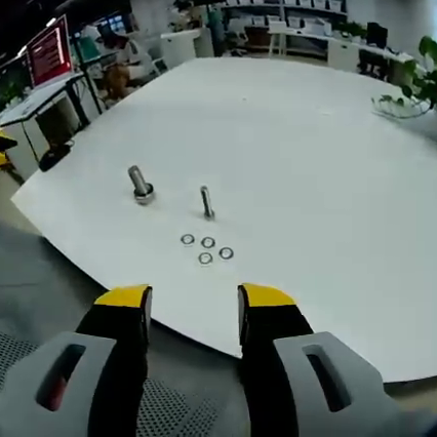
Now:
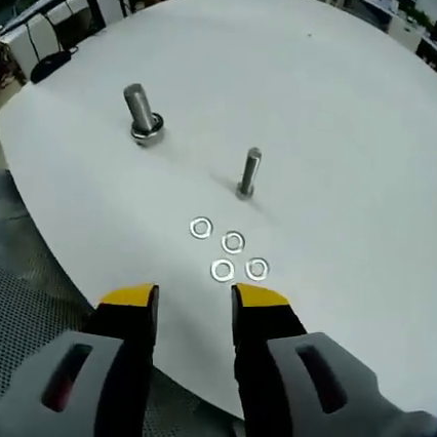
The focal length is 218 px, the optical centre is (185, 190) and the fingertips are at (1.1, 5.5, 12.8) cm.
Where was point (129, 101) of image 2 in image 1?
[132, 176]
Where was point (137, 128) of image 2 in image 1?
[138, 193]
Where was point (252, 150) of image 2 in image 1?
[202, 186]
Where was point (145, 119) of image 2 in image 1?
[142, 187]
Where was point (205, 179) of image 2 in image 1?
[185, 214]
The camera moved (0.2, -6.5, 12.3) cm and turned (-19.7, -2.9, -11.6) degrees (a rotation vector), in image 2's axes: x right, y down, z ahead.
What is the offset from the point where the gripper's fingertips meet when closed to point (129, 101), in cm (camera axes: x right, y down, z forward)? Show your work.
Same point in image 1: (132, 176)
Lens distortion: too large to triangulate
Depth ≈ 17.8 cm
Right of the camera ≈ -5.0 cm
Down from the camera ≈ -8.0 cm
From the fingertips = (right, down, depth) - fingertips = (-5.0, -8.0, 17.8) - (1.1, 5.5, 12.8) = (-6.1, -13.5, 5.0) cm
Would the fingertips close on that exact spot? no
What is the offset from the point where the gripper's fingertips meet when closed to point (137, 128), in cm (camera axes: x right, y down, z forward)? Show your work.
Same point in image 1: (138, 193)
Lens distortion: too large to triangulate
Depth ≈ 21.3 cm
Right of the camera ≈ -4.9 cm
Down from the camera ≈ -6.4 cm
From the fingertips = (right, down, depth) - fingertips = (-4.9, -6.4, 21.3) - (1.1, 5.5, 12.8) = (-6.0, -11.9, 8.5) cm
Would the fingertips close on that exact spot? no
